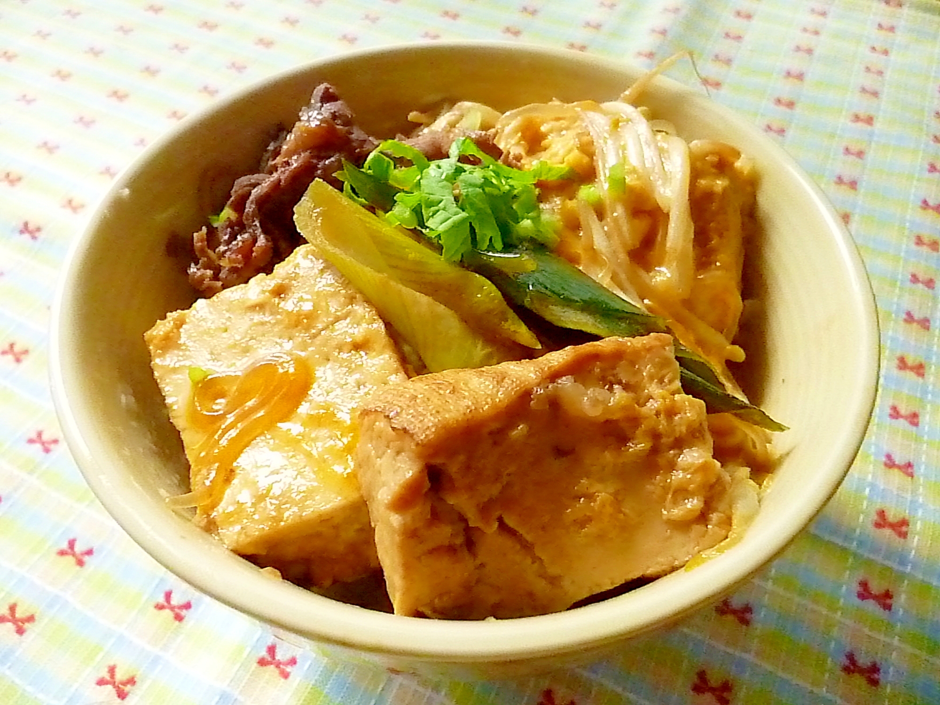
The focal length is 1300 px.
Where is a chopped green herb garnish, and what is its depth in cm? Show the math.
Location: (455, 195)
Endpoints: (338, 175), (554, 223)
Size in pixels = √((554 − 338)² + (223 − 175)²) = 221 px
Real size ≈ 4.5 cm
Depth = focal length × real size / size in pixels = 1300 × 4.5 / 221 = 26.5 cm
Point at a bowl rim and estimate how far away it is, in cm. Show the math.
Location: (399, 627)
Endpoints: (72, 452), (845, 463)
Size in pixels = √((845 − 72)² + (463 − 452)²) = 773 px
Real size ≈ 12.6 cm
Depth = focal length × real size / size in pixels = 1300 × 12.6 / 773 = 21.2 cm
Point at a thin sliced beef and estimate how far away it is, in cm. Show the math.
Location: (277, 194)
Endpoints: (198, 290), (347, 106)
Size in pixels = √((347 − 198)² + (290 − 106)²) = 237 px
Real size ≈ 5.2 cm
Depth = focal length × real size / size in pixels = 1300 × 5.2 / 237 = 28.5 cm
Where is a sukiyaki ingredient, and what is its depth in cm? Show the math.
Location: (539, 480)
Endpoints: (370, 511), (745, 474)
Size in pixels = √((745 − 370)² + (511 − 474)²) = 377 px
Real size ≈ 6.4 cm
Depth = focal length × real size / size in pixels = 1300 × 6.4 / 377 = 22.1 cm
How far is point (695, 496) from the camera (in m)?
0.225
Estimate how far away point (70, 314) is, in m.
0.251
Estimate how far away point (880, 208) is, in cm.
35.6
